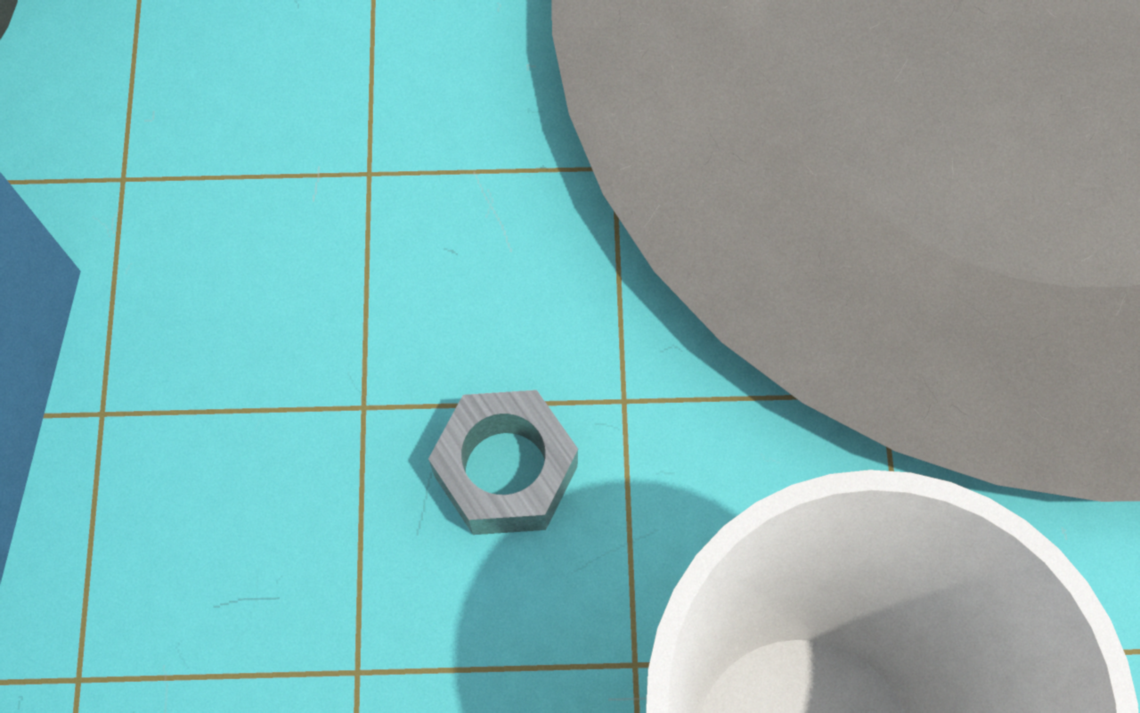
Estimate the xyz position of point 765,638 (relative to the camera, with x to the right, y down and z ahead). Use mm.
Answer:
(37, 54, 272)

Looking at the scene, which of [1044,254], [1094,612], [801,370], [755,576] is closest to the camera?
[1094,612]

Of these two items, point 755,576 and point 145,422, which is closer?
point 755,576

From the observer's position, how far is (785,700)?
27.3 cm

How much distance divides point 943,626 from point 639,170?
0.377ft

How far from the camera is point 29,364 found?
11.27 inches

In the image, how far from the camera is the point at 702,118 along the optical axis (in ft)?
1.012

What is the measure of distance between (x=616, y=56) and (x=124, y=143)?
0.112 metres

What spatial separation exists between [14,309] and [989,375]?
0.194 meters

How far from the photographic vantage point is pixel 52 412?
0.296m

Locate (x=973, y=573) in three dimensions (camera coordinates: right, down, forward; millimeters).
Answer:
(63, 34, 222)

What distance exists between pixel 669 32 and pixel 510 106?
39mm

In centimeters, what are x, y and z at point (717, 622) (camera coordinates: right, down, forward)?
(2.4, 4.4, 23.5)

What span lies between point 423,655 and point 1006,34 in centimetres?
19.0

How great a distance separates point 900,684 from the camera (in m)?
0.269

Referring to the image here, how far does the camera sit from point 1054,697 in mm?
216

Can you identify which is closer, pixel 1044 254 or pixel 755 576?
pixel 755 576

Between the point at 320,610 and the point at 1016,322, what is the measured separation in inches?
6.09

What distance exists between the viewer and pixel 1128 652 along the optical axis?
28.0 cm

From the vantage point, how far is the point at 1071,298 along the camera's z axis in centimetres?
30.0

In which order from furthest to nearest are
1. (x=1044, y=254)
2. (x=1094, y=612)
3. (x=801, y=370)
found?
(x=1044, y=254), (x=801, y=370), (x=1094, y=612)

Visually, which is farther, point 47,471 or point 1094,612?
point 47,471

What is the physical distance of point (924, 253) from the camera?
30.4cm
